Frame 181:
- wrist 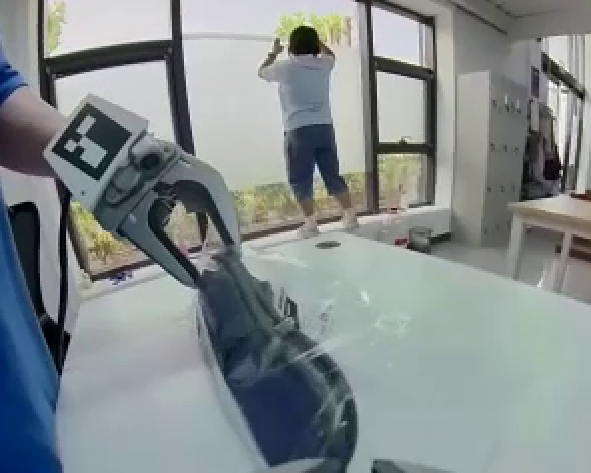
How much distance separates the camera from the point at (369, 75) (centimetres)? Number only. 268
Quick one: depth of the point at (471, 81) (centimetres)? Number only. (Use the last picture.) 261
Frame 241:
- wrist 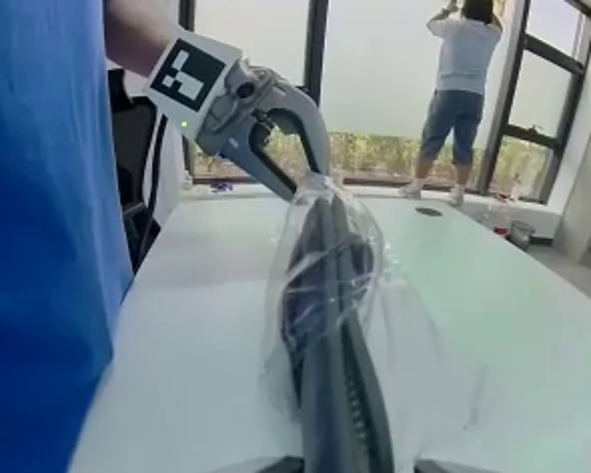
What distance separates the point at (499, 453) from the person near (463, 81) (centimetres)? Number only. 215
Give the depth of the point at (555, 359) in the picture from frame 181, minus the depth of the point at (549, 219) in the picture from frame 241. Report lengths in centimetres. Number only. -216
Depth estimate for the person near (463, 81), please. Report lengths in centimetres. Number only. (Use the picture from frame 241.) 170
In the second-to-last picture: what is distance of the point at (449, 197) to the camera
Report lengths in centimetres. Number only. 309
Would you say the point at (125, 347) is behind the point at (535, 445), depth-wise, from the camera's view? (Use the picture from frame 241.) Yes.
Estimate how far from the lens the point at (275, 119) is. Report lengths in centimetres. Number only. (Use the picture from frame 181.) 245
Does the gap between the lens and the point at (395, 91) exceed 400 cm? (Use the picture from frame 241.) No.
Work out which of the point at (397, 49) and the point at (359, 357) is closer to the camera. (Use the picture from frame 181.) point at (359, 357)
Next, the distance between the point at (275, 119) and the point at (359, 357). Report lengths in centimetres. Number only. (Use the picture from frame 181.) 242
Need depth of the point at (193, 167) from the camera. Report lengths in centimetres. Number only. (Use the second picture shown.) 242
